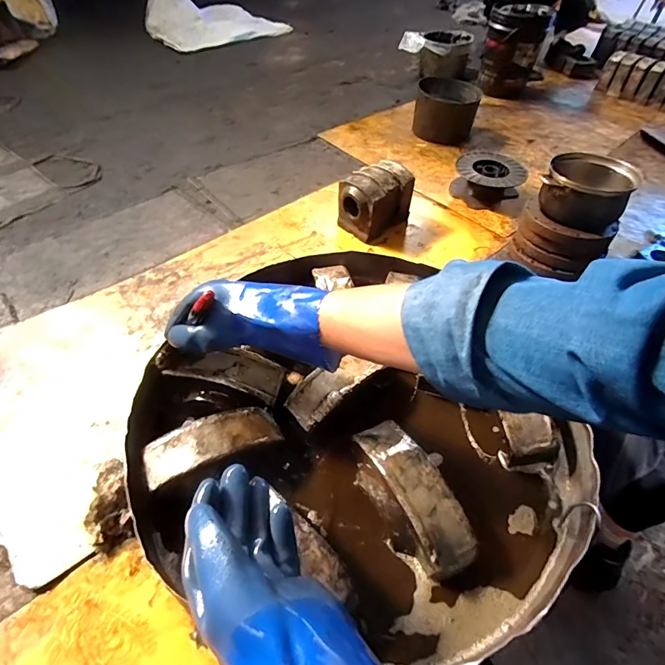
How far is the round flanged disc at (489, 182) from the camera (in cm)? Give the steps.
Endpoints: (452, 181), (526, 181)
True size ≈ 28.2 cm
Apparent size = 526 - 452 = 74 px
Focal length ≈ 410 px
Depth = focal length × true size / apparent size = 410 × 28.2 / 74 = 156.2 cm
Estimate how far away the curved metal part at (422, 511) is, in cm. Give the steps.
Endpoints: (367, 429), (459, 573)
True size ≈ 20.4 cm
Apparent size = √((459 - 367)² + (573 - 429)²) = 171 px
Depth = focal length × true size / apparent size = 410 × 20.4 / 171 = 48.9 cm
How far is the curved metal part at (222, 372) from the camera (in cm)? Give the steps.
Endpoints: (161, 350), (281, 386)
True size ≈ 17.2 cm
Apparent size = √((281 - 161)² + (386 - 350)²) = 125 px
Depth = focal length × true size / apparent size = 410 × 17.2 / 125 = 56.4 cm
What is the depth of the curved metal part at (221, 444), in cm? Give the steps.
Endpoints: (144, 470), (273, 418)
True size ≈ 17.2 cm
Apparent size = √((273 - 144)² + (470 - 418)²) = 139 px
Depth = focal length × true size / apparent size = 410 × 17.2 / 139 = 50.7 cm
